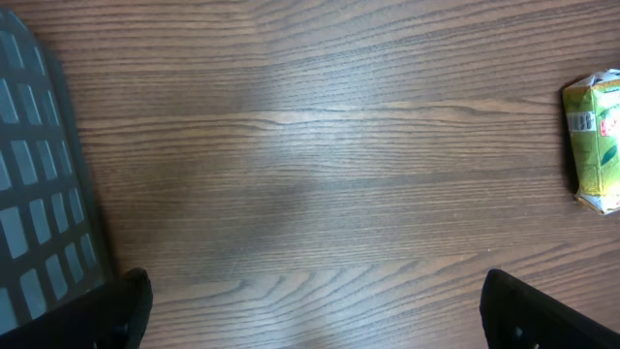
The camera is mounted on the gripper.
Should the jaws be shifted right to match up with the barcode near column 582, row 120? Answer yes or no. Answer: yes
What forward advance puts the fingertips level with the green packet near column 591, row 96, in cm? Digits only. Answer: 22.8
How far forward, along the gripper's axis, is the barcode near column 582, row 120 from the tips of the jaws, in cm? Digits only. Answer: 23.0
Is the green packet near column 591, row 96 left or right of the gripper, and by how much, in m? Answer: 0.265 right
